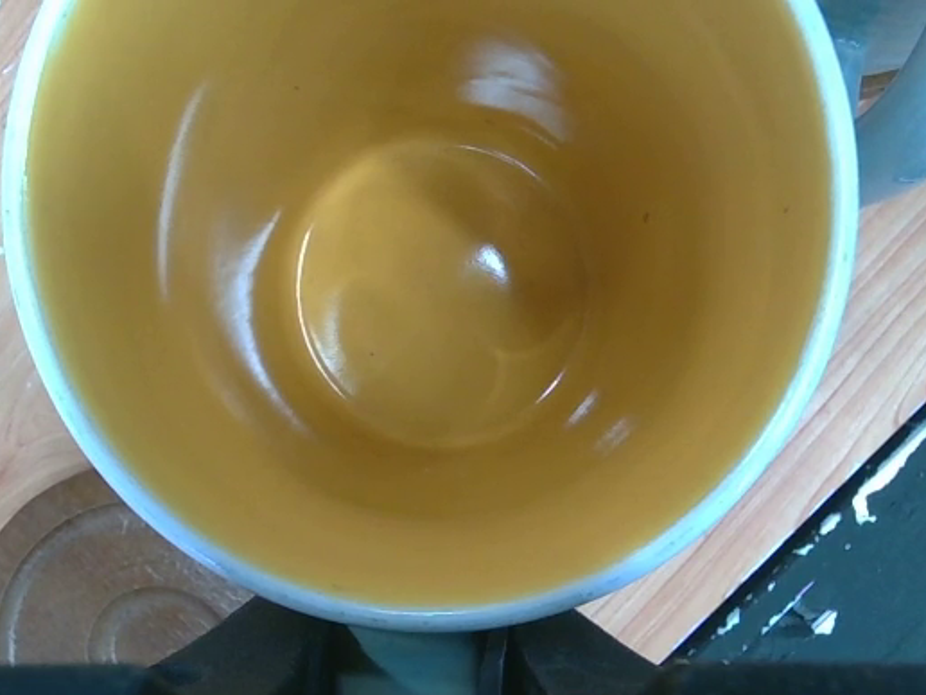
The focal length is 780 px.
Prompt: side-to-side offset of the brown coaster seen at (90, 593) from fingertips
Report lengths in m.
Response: 0.090 metres left to line up with the brown coaster seen at (90, 593).

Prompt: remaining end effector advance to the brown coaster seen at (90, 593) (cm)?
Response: Close to 1.8 centimetres.

